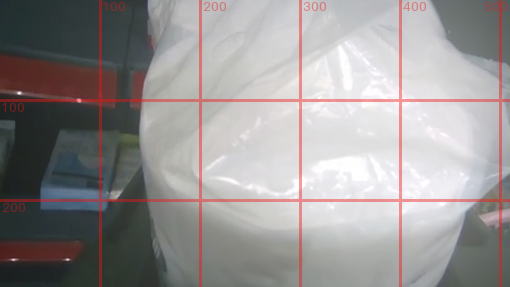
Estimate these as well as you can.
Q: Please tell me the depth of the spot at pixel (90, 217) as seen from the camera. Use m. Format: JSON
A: {"estimate_m": 0.688}
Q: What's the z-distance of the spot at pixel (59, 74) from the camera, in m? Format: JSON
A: {"estimate_m": 0.361}
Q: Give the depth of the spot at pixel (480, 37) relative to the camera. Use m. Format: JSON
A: {"estimate_m": 0.798}
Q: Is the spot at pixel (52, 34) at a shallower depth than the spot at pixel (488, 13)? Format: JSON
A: {"estimate": true}
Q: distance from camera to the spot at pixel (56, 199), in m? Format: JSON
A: {"estimate_m": 0.668}
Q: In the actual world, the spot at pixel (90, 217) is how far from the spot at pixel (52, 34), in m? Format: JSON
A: {"estimate_m": 0.419}
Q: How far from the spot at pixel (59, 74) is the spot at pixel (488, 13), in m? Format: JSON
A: {"estimate_m": 0.824}
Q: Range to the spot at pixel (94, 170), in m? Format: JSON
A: {"estimate_m": 0.713}
